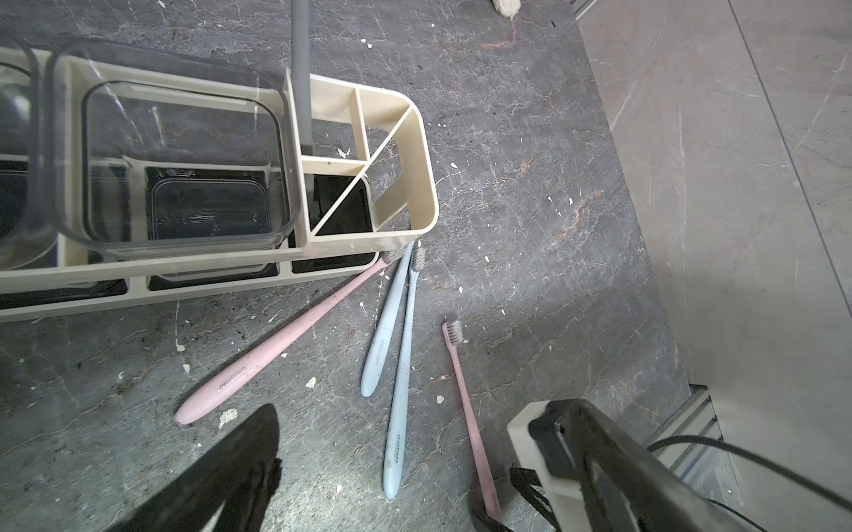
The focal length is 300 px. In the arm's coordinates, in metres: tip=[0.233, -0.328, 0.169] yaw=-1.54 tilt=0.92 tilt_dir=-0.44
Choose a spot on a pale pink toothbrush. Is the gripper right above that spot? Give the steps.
Pale pink toothbrush: pixel (454, 338)
Spot straight below the gripper: (320, 387)
Error right in the picture ≈ 0.120 m
Error up in the picture ≈ 0.035 m
Picture right, in the arm's axes = (cos(yaw), sin(yaw)) = (cos(-1.54), sin(-1.54)) = (0.031, -1.000)
Picture up, in the arm's axes = (-sin(yaw), cos(yaw)) = (1.000, 0.031)
Move = error right * picture right + error up * picture up = 0.120 * (0.031, -1.000) + 0.035 * (1.000, 0.031) = (0.039, -0.119) m
Target = tip + move = (0.233, -0.328) + (0.039, -0.119) = (0.272, -0.447) m
Distance to move = sqrt(0.039^2 + (-0.119)^2) = 0.125 m
Lined up (within 0.02 m)? 0.125 >= 0.02, so no
